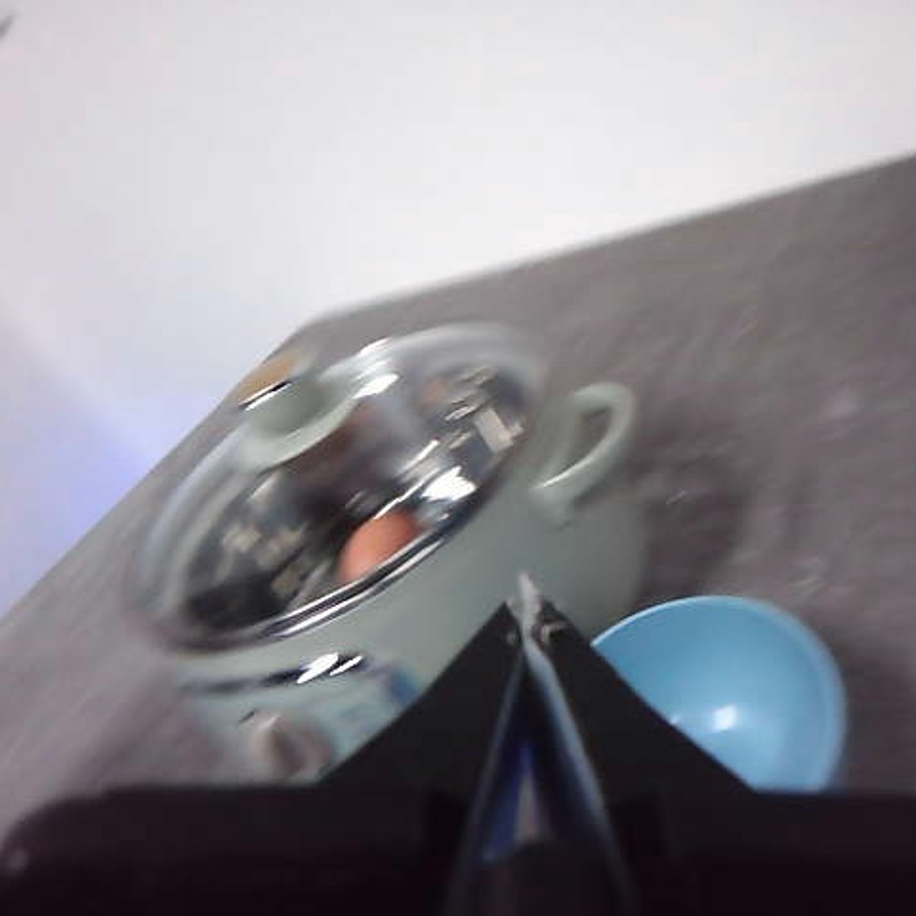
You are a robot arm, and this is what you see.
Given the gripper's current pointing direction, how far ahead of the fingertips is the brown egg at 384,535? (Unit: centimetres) 30
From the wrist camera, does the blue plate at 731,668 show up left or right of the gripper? right
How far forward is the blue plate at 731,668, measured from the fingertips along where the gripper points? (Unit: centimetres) 19
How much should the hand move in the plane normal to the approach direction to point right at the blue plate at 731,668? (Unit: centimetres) right by 9, down by 14
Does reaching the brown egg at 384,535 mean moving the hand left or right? left
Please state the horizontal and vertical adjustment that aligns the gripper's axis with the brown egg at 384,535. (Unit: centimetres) left by 8, down by 14
